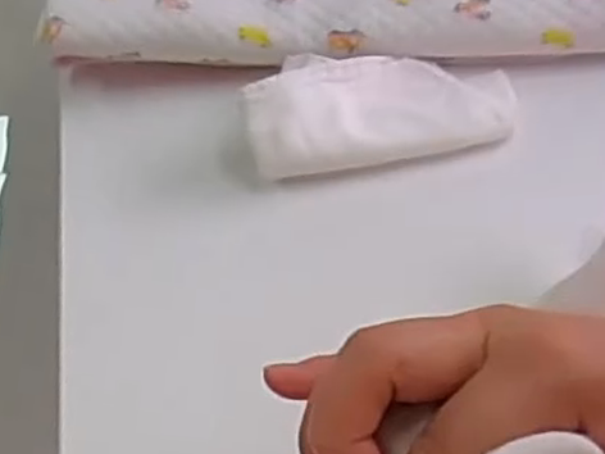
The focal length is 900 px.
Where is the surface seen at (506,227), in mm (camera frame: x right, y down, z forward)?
(104, -1, 471)

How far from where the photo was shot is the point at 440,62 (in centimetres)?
53.1

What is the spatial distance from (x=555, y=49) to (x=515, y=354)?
0.34 m

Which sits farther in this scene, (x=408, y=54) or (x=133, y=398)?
(x=408, y=54)

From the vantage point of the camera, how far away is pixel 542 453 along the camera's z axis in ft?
0.70

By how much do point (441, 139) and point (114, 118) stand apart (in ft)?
0.63

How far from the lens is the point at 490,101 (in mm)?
505

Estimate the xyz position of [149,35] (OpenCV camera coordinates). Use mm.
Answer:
(-89, -111, 508)

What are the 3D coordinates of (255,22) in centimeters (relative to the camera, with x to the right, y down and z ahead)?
(-2.8, -12.0, 51.9)

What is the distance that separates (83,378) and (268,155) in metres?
0.15

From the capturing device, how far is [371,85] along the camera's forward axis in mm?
504

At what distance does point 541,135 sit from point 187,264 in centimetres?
20.4

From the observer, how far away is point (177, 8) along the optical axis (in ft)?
1.68

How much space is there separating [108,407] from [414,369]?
0.24 m

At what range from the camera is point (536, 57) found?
53.3cm

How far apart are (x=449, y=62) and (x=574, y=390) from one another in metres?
0.34

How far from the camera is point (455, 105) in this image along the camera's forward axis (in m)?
0.51

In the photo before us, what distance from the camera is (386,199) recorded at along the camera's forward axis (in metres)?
0.48

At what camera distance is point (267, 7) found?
524mm
